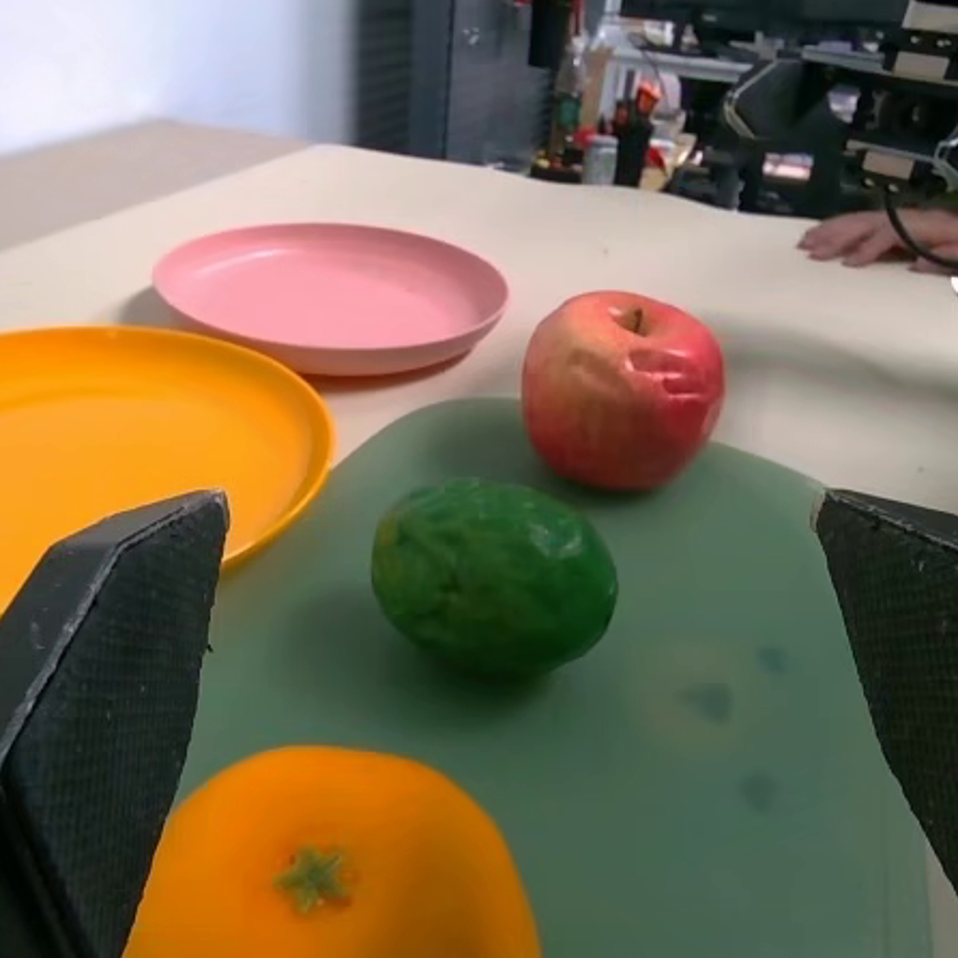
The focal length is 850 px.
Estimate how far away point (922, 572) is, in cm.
7.8
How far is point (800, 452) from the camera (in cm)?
37.1
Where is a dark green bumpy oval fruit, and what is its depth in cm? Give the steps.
Location: (495, 576)
Endpoints: (372, 577), (615, 577)
Size in the image = 615 - 372 = 243 px
Physical size ~ 6.4 cm
Depth = focal length * physical size / size in the image = 850 * 6.4 / 243 = 22.4 cm
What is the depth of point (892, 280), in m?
0.624
